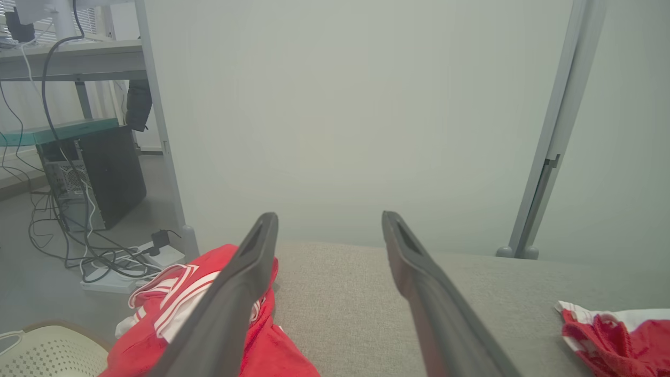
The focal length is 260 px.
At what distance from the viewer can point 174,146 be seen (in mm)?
735

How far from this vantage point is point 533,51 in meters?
0.571

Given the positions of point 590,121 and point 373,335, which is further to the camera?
point 590,121

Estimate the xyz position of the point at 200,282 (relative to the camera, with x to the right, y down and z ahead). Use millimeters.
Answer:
(-135, 94, 256)

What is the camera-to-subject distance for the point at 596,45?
21.79 inches

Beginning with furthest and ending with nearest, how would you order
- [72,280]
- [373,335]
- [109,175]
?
1. [109,175]
2. [72,280]
3. [373,335]

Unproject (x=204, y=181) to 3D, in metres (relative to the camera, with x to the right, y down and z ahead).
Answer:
(-0.381, -0.022, 0.762)

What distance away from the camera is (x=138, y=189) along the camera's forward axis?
5.424ft

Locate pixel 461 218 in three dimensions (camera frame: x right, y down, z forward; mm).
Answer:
(348, 84, 715)

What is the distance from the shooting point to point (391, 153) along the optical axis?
68.0 cm

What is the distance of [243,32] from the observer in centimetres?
62.0

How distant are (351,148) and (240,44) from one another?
0.363 m

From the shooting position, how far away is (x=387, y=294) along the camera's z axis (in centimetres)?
35.0

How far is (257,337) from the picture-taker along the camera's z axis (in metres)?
0.261

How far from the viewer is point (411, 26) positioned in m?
0.583

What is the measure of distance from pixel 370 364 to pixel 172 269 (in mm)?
284

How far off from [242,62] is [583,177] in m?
0.898

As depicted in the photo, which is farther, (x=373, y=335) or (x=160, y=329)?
(x=373, y=335)

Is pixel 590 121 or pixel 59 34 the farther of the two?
pixel 59 34

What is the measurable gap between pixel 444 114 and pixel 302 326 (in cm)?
56.6

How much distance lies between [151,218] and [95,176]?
349 millimetres

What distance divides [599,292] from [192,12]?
948 mm

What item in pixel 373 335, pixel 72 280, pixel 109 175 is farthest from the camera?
pixel 109 175
